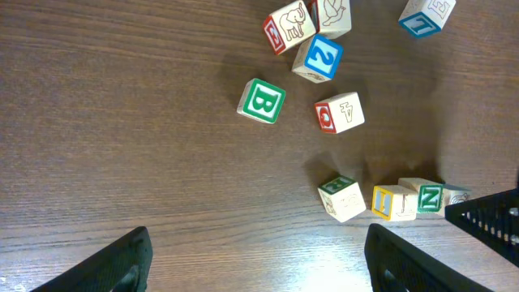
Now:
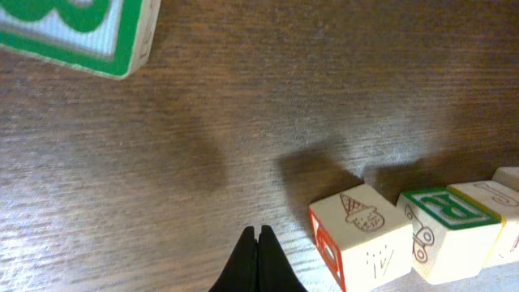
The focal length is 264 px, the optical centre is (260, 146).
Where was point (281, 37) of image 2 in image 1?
[310, 116]
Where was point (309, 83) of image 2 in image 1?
[320, 132]
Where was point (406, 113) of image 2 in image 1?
[361, 148]
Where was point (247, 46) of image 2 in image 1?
[299, 119]
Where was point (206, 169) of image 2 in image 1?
[280, 164]
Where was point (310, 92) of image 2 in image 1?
[321, 136]
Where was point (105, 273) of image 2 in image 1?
[233, 209]
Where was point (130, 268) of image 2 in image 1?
[244, 209]
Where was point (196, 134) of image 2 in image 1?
[279, 149]
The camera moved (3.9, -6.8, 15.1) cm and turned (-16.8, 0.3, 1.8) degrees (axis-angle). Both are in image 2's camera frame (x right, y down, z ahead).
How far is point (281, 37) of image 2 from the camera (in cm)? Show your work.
Same point in image 1: (310, 116)
Lens distortion: small
With the camera's turn undone = (310, 116) rotated by (16.8, -0.3, -1.8) degrees = (310, 31)
Parallax in x = 310 - 281 = 29 px
Pixels from centre = 310 - 260 = 50 px
Depth = (focal length * move right - pixels from centre * move ahead) / parallax = (264 * 3.9 - 50 * 15.1) / 29 = (1029.6 - 755) / 29 = 274.6 / 29 = 9.5 cm
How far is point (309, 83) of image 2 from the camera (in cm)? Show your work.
Same point in image 1: (320, 132)
Lens distortion: small
With the camera's turn undone = (320, 132) rotated by (16.8, -0.3, -1.8) degrees = (320, 49)
Parallax in y = 49 - 83 = -34 px
Pixels from centre = 49 - 146 = -97 px
Depth = (focal length * move down - pixels from centre * move ahead) / parallax = (264 * (-6.8) - (-97) * 15.1) / (-34) = (-1795.2 - (-1464.7)) / (-34) = -330.5 / (-34) = 9.7 cm
